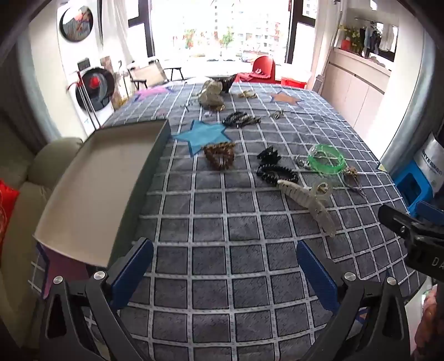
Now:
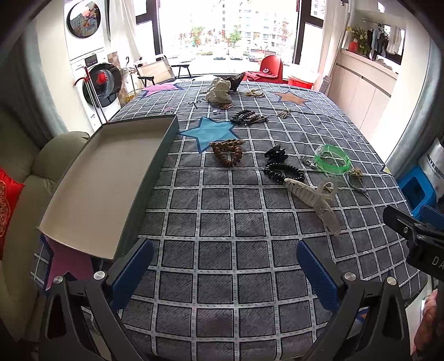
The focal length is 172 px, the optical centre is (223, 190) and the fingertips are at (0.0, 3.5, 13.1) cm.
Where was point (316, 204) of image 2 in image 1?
[310, 205]
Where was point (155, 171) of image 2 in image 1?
[148, 176]
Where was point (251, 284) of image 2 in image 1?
[247, 288]
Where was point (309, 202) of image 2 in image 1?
[304, 204]
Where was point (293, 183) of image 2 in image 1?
[286, 185]
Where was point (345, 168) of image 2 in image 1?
[339, 167]
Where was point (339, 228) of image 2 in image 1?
[334, 229]
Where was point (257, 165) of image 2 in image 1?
[249, 167]
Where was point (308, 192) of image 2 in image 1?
[302, 193]
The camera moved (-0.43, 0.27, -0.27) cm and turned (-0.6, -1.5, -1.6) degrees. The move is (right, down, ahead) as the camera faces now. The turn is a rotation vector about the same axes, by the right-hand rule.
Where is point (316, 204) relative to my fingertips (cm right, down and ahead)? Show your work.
Match in image 1: (310, 205)
Lens distortion: too large to triangulate
Depth ≈ 21.2 cm
Right of the camera ≈ 12.7 cm
Down from the camera ≈ 2.0 cm
From the fingertips = (right, down, depth) − fingertips = (12.7, 2.0, 21.2) − (0.0, 3.5, 13.1) = (12.7, -1.5, 8.1) cm
Between the fingers? no
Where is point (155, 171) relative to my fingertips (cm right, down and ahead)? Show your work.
Match in image 1: (148, 176)
Lens distortion: small
With the camera's turn undone = (148, 176) rotated by (0.6, 1.5, 1.6) degrees = (154, 172)
Disparity in x = 154 − 155 = -1 px, too small to triangulate
Depth ≈ 24.6 cm
Right of the camera ≈ -10.4 cm
Down from the camera ≈ -2.9 cm
From the fingertips = (right, down, depth) − fingertips = (-10.4, -2.9, 24.6) − (0.0, 3.5, 13.1) = (-10.4, -6.4, 11.5) cm
Between the fingers? no
